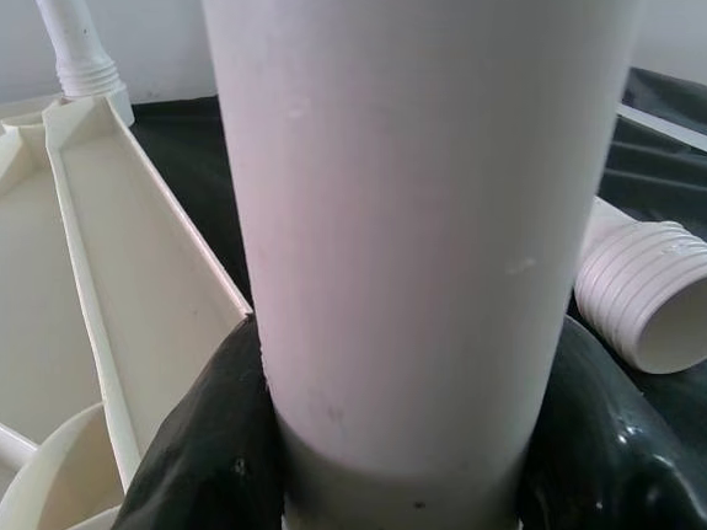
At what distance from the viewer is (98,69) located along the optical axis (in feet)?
1.46

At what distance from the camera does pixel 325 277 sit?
0.05 m

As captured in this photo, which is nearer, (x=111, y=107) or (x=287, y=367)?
(x=287, y=367)

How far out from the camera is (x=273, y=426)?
0.06 metres

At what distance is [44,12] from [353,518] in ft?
1.65

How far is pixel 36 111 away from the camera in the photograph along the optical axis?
0.44 m

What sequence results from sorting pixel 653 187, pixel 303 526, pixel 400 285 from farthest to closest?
pixel 653 187, pixel 303 526, pixel 400 285

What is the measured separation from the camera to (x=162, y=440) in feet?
0.20

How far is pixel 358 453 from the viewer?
0.190 feet

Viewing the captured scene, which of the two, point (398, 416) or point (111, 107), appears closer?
point (398, 416)

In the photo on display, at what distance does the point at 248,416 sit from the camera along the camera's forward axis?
61 mm

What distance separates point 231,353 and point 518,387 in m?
0.04

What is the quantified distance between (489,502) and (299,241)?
0.136 feet

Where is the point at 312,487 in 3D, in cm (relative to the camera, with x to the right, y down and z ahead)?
(-0.5, 2.9, 6.5)

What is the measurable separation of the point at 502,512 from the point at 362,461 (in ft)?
0.07

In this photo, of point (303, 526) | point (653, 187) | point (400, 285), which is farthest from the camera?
point (653, 187)

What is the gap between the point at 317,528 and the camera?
6.9 centimetres

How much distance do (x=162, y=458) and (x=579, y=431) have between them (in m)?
0.05

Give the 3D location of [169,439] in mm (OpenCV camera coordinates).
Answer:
(-23, 21, 60)

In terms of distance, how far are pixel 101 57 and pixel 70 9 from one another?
41 mm

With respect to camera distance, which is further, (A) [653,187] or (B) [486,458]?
(A) [653,187]

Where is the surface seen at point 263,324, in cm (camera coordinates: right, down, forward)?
(-1.1, 0.7, 6.0)

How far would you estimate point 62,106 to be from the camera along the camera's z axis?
424 mm
